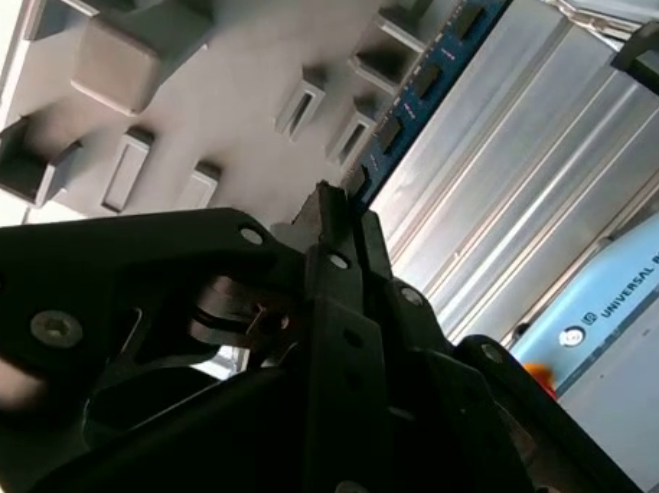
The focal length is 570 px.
The spot at (160,420) and the spot at (338,95): which one is nearer to the camera? Reply in plain English.
Answer:
The spot at (160,420) is nearer.
Compare the spot at (638,121) with the spot at (384,45): which one is closer to the camera? Reply in plain English.
Answer:
The spot at (384,45), it seems.
Let me know the depth of the spot at (625,172). (Unit: metres) Reply in plain English.
Answer:
The spot at (625,172) sits about 0.385m away.
So how far is the spot at (638,121) from the spot at (156,160), in metres? Reply in plain English.
Answer:
That's roughly 0.305m.
From the camera's point of view, is the spot at (467,117) more than 0.9m away?
Answer:
No
